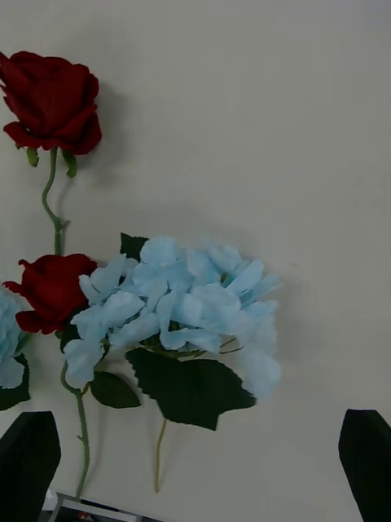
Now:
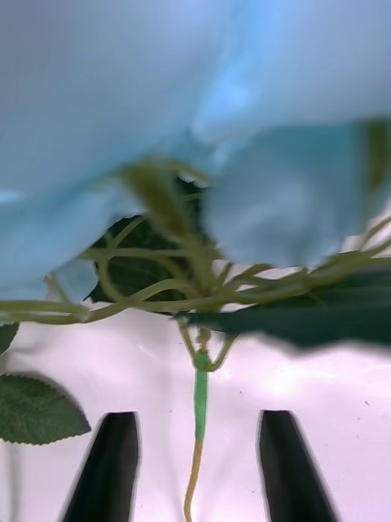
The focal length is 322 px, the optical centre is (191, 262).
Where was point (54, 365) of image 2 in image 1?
[128, 370]
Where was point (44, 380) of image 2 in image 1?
[122, 377]
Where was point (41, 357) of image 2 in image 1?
[122, 365]
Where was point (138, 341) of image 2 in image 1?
hidden
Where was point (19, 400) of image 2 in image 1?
[111, 385]
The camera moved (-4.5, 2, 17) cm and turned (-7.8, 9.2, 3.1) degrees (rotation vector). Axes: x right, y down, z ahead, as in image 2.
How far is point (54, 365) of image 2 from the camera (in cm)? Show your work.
Match in image 1: (128, 370)
Lens distortion: small
With the camera's turn undone = (128, 370) rotated by (7.8, -9.2, -3.1) degrees = (80, 331)
Parallax in y = 331 − 365 = -34 px
Pixels from centre = 331 − 262 = 69 px
Depth = (focal length × move down − pixels from centre × move ahead) ÷ parallax = (322 × 2 − 69 × 17) ÷ (-34) = (644 − 1173) ÷ (-34) = -529 ÷ (-34) = 15.6 cm
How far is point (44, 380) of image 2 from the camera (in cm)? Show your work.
Match in image 1: (122, 377)
Lens distortion: small
With the camera's turn undone = (122, 377) rotated by (7.8, -9.2, -3.1) degrees = (75, 339)
Parallax in y = 339 − 380 = -41 px
Pixels from centre = 339 − 262 = 77 px
Depth = (focal length × move down − pixels from centre × move ahead) ÷ parallax = (322 × 2 − 77 × 17) ÷ (-41) = (644 − 1309) ÷ (-41) = -665 ÷ (-41) = 16.2 cm
